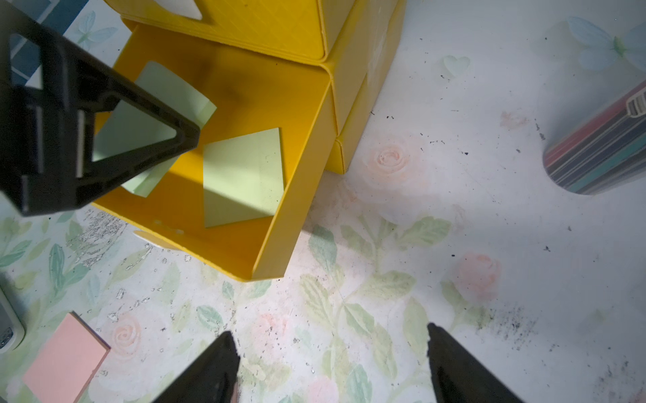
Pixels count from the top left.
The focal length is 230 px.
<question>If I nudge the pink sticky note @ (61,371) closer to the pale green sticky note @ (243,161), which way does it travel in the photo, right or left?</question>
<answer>Right</answer>
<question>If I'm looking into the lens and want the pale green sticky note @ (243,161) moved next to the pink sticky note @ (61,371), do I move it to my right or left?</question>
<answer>Right</answer>
